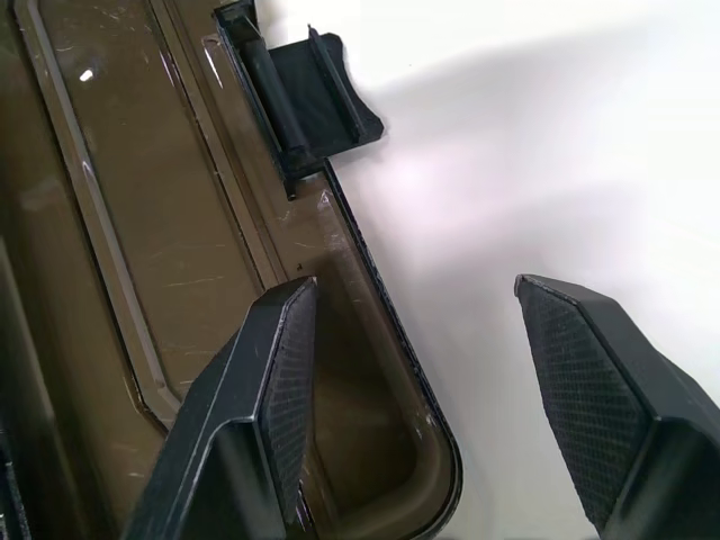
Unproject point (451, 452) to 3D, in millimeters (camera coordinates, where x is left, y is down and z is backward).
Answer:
(-21, 39, -95)

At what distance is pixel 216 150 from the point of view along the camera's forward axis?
0.114m

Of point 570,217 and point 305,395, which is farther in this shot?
point 570,217

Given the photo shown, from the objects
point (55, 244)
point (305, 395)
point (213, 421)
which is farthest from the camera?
point (55, 244)

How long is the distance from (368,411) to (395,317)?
2.2 cm

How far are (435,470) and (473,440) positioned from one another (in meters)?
0.011

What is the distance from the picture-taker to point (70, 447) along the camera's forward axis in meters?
0.095

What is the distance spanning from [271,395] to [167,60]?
0.100 metres

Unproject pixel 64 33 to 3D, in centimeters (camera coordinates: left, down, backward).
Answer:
(7.8, -6.4, -11.8)

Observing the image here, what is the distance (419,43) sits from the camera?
129mm

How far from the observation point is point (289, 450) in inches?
2.78

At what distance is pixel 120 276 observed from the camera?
0.343ft

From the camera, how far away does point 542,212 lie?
119 mm

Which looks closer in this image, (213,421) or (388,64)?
(213,421)

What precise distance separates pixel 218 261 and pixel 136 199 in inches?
1.03

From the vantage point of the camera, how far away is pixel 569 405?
7.7 centimetres

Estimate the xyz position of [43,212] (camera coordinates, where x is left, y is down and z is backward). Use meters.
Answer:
(0.076, -0.014, -0.107)

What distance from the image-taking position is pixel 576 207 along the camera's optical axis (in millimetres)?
120

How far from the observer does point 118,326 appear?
102 mm

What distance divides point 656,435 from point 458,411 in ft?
0.154

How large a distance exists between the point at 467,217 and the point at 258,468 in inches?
3.20

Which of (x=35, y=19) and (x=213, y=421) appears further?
(x=35, y=19)

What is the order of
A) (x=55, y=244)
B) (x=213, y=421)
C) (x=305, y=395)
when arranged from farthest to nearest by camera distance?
(x=55, y=244) → (x=305, y=395) → (x=213, y=421)
